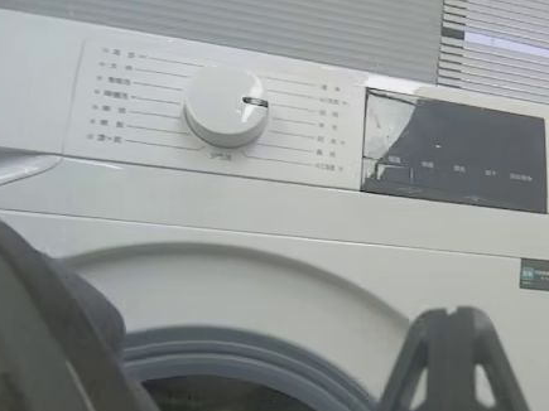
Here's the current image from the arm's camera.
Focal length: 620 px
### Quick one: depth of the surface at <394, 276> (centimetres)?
43.9 centimetres

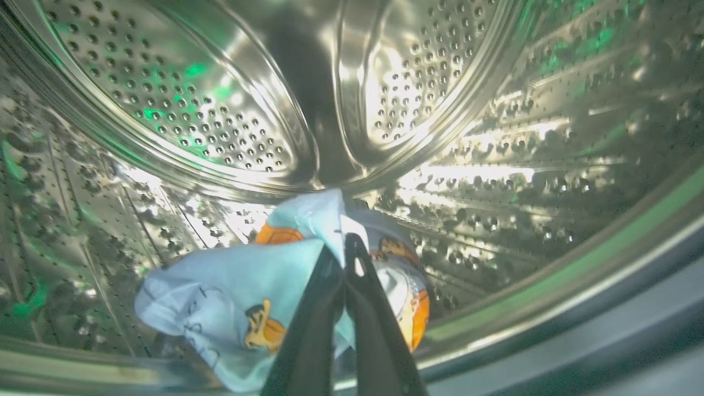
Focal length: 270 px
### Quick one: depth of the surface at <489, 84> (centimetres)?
27.5 centimetres

